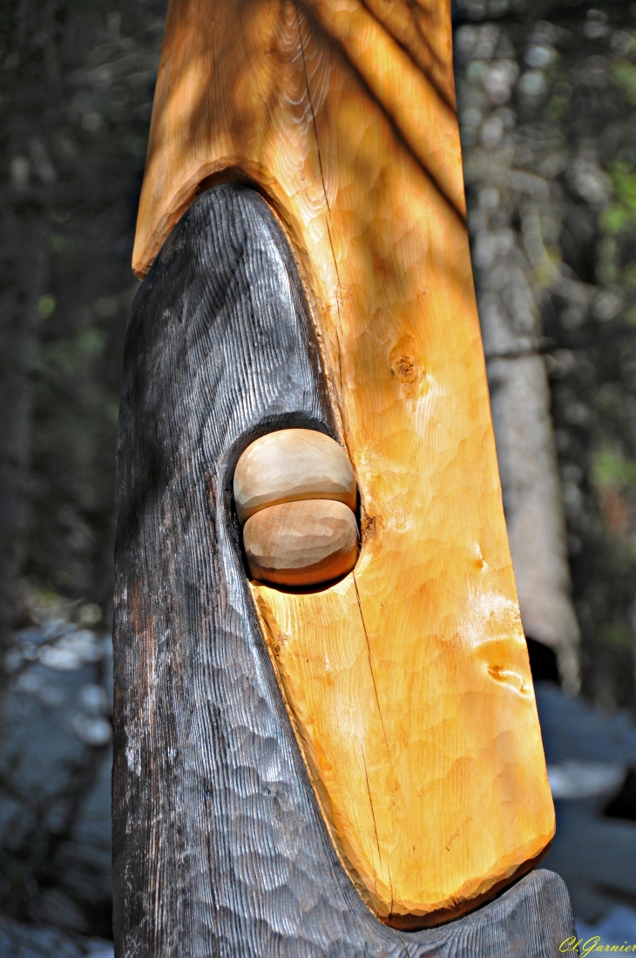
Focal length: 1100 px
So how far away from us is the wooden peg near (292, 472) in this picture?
roughly 0.832 metres

